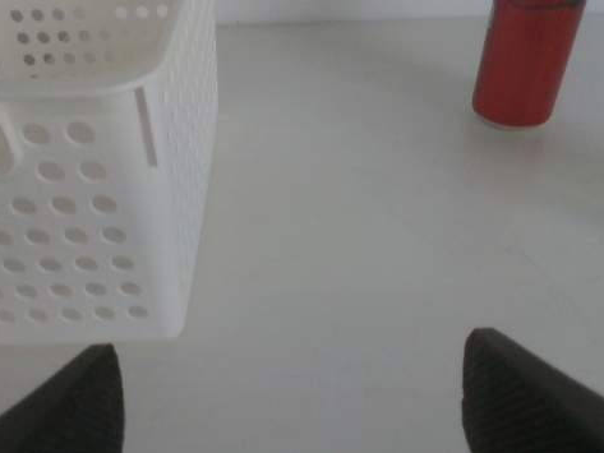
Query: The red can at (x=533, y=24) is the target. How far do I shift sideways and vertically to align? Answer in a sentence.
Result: To aim the arm at the red can at (x=533, y=24), jog it 15.5 cm right and 6.2 cm up.
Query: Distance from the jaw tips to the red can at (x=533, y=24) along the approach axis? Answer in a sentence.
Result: Moving straight along its axis, the tool tip reaches the level of the red can at (x=533, y=24) after 28.4 cm.
